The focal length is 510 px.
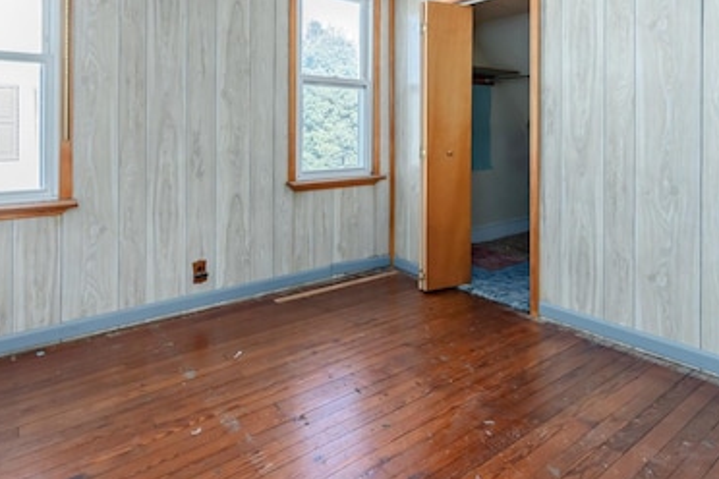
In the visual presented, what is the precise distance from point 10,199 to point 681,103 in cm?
366

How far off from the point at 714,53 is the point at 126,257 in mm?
3487

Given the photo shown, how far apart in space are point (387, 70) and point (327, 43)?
24.1 inches

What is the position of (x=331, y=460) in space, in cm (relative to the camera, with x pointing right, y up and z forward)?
(-10, -80, 198)

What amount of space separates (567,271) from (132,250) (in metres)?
2.75

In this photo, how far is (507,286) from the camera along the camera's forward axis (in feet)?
13.3

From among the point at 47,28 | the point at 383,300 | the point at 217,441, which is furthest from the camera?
the point at 383,300

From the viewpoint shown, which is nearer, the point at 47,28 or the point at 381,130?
the point at 47,28

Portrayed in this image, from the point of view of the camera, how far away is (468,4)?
3.80 metres

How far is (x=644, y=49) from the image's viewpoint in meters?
2.67

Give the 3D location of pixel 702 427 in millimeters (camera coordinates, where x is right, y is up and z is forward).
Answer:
(1414, -761, 2135)

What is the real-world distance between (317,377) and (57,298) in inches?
64.7

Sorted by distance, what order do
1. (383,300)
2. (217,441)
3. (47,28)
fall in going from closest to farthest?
(217,441) → (47,28) → (383,300)

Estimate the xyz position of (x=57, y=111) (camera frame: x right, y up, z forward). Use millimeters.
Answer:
(-1724, 751, 2923)

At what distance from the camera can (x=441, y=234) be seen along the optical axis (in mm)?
3963

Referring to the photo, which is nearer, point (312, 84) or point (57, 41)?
point (57, 41)

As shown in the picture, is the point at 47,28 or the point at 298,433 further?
the point at 47,28

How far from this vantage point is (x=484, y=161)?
5749 millimetres

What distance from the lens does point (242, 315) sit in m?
3.48

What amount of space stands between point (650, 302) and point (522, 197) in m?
3.58

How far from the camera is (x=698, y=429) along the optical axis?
6.96 feet

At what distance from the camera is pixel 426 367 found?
8.88 feet

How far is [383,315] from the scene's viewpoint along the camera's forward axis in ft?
11.4
